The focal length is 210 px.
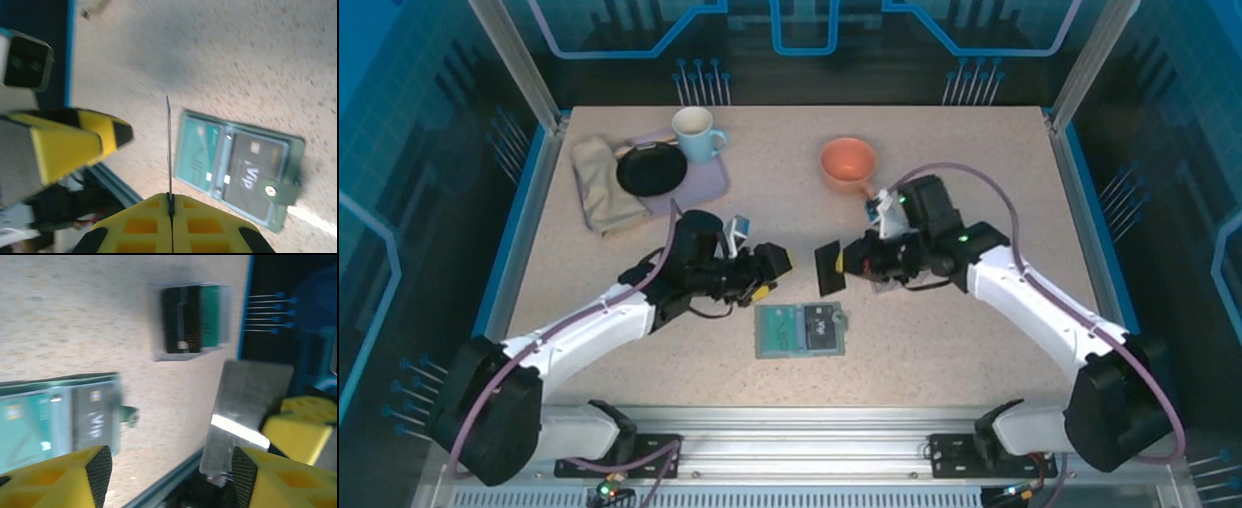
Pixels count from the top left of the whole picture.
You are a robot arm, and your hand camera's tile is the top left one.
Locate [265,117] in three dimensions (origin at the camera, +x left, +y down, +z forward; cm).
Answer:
(-10.3, -1.2, 22.1)

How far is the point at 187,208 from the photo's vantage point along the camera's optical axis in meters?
0.076

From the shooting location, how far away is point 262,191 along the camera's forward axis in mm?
210

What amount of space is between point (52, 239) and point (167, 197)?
690 millimetres

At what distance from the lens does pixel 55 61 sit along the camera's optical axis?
64.0cm

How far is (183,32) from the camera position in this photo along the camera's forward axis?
29.4cm

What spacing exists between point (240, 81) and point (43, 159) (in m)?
0.209

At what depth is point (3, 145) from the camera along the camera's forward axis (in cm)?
12.4

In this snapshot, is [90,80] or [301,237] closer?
[301,237]

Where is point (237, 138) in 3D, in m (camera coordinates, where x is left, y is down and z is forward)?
(-0.077, 0.011, 0.235)

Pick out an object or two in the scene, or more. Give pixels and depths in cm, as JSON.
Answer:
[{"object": "teal card", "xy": [197, 150], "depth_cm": 27.4}, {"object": "dark card", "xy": [253, 158], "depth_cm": 22.2}]

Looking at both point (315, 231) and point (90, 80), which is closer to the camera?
point (315, 231)

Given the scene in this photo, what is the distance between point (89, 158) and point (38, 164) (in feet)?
0.096

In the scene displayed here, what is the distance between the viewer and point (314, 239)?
0.639ft

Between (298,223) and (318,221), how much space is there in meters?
0.018

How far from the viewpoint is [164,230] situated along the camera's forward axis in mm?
62

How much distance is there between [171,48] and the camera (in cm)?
31.2
